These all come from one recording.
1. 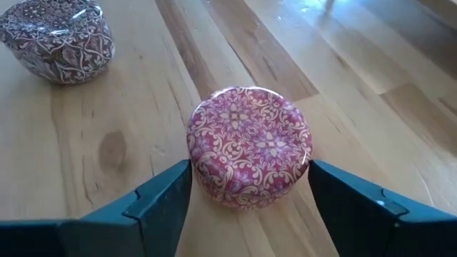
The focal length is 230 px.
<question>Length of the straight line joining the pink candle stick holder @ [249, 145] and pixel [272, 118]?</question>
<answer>about 2.0 centimeters</answer>
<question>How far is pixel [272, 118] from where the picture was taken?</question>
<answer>about 11.7 centimeters</answer>
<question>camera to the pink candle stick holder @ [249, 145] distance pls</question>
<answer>about 10.8 centimeters</answer>
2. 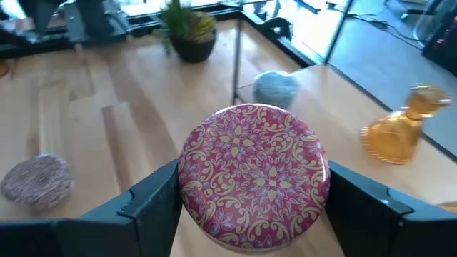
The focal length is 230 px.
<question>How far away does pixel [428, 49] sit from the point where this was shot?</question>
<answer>about 221.3 centimeters</answer>
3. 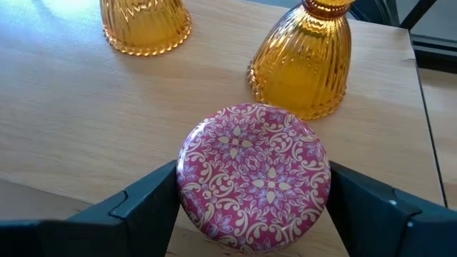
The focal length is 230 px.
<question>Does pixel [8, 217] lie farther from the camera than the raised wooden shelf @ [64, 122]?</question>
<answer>no</answer>
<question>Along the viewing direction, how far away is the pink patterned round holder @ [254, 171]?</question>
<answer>about 8.6 centimeters</answer>
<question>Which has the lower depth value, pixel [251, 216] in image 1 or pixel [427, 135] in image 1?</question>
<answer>pixel [251, 216] in image 1</answer>
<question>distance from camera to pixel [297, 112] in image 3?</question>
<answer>about 15.1 centimeters</answer>
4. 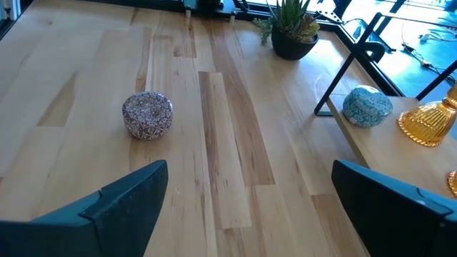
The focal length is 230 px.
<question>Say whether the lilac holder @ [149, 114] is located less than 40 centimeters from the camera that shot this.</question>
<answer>yes</answer>
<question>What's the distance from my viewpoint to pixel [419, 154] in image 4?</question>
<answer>about 33.7 centimeters</answer>
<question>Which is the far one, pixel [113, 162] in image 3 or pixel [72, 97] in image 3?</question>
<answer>pixel [72, 97] in image 3</answer>
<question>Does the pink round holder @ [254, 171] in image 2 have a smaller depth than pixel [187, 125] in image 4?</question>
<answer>yes</answer>
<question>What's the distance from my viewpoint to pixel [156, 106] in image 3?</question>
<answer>about 15.3 centimeters</answer>
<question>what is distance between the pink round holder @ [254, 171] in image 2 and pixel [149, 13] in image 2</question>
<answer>about 64.1 centimeters</answer>
